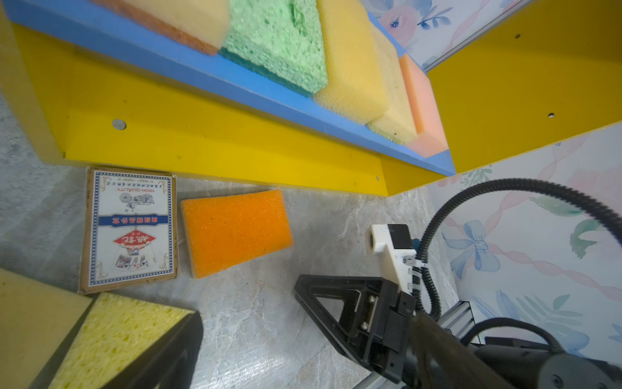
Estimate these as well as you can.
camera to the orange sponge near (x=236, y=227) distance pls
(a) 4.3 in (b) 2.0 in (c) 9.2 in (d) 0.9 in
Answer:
(c) 9.2 in
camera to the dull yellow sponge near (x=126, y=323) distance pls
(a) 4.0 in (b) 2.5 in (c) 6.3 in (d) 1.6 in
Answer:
(c) 6.3 in
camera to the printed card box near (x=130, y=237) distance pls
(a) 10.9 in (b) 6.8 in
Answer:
(b) 6.8 in
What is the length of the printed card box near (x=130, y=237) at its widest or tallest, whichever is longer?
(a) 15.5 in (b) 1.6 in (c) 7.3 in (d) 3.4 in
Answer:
(d) 3.4 in
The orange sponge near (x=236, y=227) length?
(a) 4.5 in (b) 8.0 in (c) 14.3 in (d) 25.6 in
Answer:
(a) 4.5 in
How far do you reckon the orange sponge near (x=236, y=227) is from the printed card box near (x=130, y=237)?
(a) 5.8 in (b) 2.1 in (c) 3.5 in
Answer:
(c) 3.5 in
